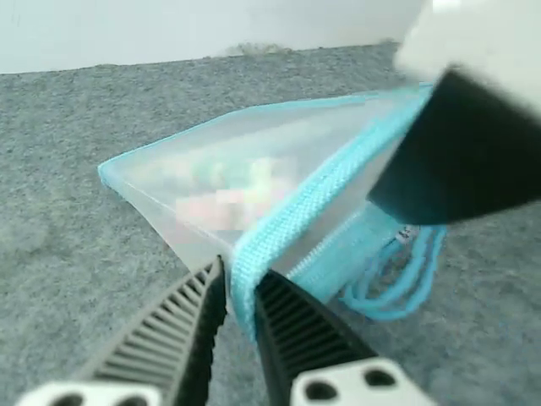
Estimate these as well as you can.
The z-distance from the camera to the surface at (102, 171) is 259 mm.
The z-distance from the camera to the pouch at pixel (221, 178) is 233 mm.
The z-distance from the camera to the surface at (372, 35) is 362 mm.
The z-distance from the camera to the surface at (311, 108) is 289 mm.
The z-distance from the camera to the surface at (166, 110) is 299 mm.
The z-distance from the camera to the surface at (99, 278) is 212 mm.
